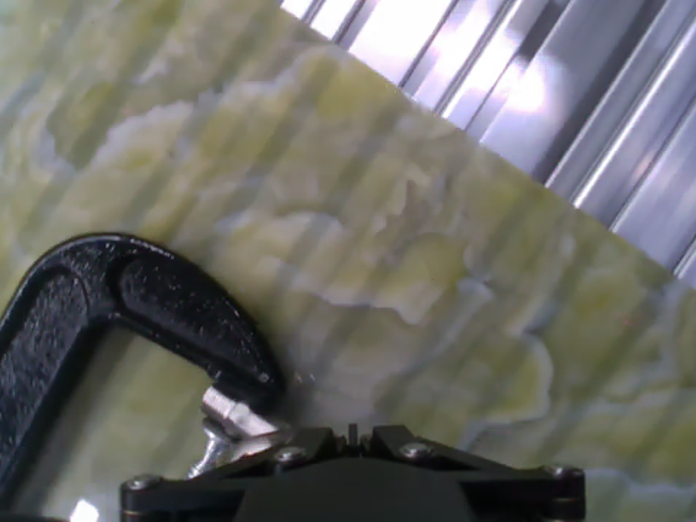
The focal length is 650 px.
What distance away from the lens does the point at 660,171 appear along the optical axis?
0.33 metres

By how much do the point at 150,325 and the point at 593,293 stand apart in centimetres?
21.8

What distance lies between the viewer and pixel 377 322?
33.2cm

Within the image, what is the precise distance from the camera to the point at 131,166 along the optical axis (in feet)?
1.09

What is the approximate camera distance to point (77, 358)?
322mm

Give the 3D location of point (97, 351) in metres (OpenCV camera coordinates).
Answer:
(-0.126, 0.046, 0.335)

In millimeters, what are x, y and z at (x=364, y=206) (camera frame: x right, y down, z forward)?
(8, -27, 330)

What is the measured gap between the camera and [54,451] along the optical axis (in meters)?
0.34

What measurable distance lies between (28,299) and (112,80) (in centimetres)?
11.5

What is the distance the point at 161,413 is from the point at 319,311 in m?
0.10

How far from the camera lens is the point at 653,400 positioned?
32.9 cm

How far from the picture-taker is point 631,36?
1.063ft

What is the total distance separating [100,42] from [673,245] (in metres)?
0.30

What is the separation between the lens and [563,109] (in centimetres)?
32.6

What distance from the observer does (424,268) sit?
1.083ft

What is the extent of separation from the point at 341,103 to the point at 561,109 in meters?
0.11

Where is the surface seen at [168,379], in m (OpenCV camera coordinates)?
(-0.091, 0.060, 0.337)

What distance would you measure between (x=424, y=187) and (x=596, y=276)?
9.7 cm
